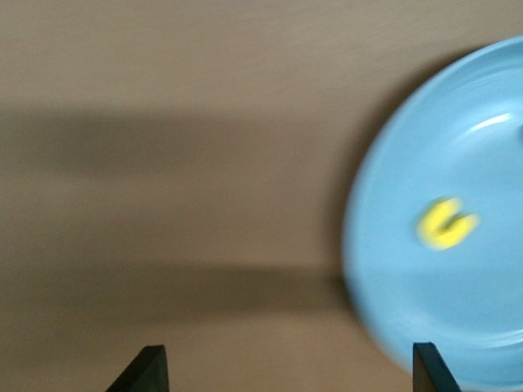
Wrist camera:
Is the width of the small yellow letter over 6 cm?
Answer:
nope
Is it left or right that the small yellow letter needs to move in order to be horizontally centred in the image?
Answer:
left
